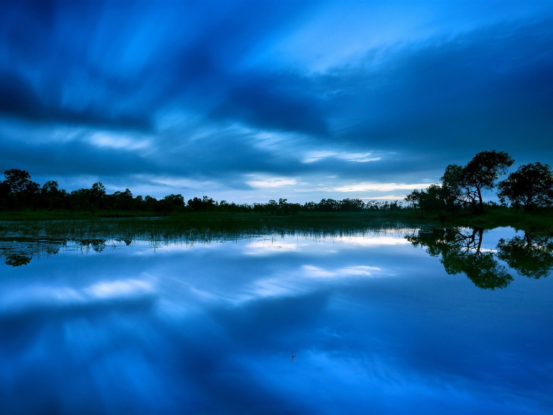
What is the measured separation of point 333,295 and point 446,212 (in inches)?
2003

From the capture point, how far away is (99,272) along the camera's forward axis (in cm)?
1035

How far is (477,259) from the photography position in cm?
1315

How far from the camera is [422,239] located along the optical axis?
2104 cm

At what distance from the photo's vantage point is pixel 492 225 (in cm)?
3365

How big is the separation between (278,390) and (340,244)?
14945 millimetres

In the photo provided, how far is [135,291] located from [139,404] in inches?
194

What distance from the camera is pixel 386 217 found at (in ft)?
189

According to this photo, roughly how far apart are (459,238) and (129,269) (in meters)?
21.5

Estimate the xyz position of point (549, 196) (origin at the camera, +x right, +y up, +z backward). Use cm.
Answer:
(3662, 149, -3958)

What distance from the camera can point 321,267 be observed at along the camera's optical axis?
37.4 ft

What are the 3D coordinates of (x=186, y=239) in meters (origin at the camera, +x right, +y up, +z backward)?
(-5.76, -2.04, -19.63)

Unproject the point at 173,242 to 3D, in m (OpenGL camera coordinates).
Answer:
(-6.00, -2.08, -17.98)

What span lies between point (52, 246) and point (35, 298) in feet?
31.8

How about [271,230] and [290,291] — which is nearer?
[290,291]

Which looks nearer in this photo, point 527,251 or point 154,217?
point 527,251

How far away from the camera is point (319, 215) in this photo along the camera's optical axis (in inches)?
2446

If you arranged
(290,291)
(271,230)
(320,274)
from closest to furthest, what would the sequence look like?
(290,291)
(320,274)
(271,230)

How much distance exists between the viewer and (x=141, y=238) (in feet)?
65.7

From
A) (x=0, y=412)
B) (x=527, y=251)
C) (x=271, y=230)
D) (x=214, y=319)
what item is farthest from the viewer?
(x=271, y=230)

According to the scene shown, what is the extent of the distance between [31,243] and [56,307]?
12.5 m

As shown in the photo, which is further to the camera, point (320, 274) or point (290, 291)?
point (320, 274)

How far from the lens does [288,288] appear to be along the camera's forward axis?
8.57 meters
